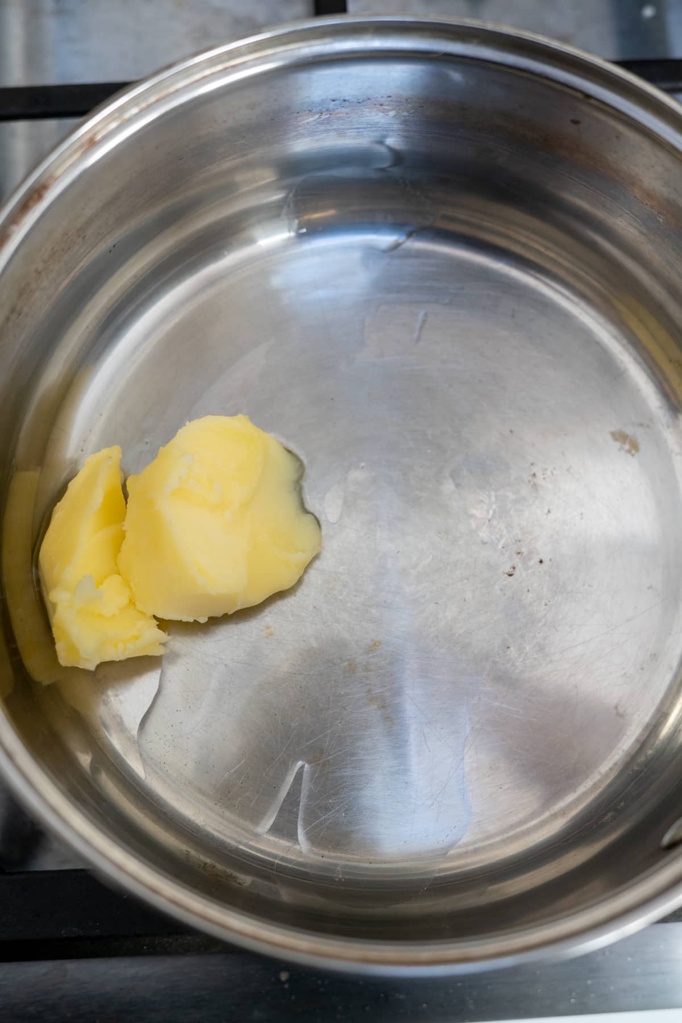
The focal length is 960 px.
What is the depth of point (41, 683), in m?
0.248
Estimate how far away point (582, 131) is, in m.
0.261
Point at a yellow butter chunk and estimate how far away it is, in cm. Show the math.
Location: (92, 573)
Endpoints: (86, 460), (98, 663)
Size in pixels = sqrt((98 - 86)^2 + (663 - 460)^2) = 203 px
Physical size: about 5.2 cm
Distance = focal length * physical size / size in pixels = 960 * 5.2 / 203 = 24.6 cm
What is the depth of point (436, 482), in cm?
27.1
